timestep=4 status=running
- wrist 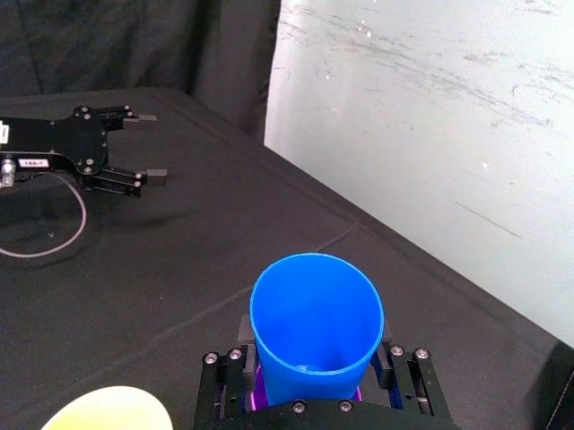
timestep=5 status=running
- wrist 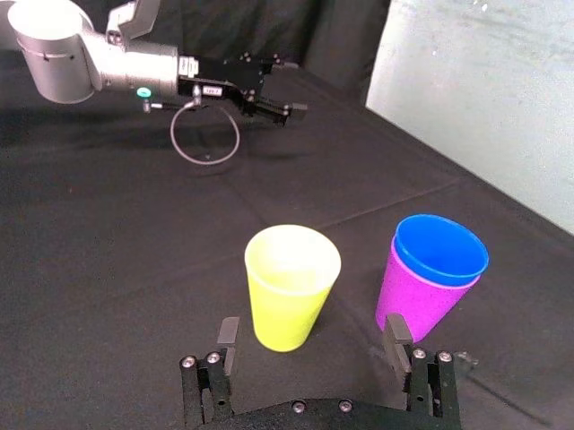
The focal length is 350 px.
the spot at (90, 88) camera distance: 38 cm
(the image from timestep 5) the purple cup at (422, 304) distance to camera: 24 cm
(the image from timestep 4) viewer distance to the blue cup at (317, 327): 19 cm
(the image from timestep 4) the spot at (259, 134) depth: 88 cm
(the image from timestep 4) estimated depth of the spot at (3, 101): 60 cm
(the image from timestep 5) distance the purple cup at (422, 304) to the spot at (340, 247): 14 cm
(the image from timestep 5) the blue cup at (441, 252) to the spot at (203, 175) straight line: 29 cm
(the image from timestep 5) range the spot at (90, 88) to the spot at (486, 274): 47 cm
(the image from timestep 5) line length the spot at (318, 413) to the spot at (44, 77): 41 cm
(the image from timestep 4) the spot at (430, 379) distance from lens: 14 cm
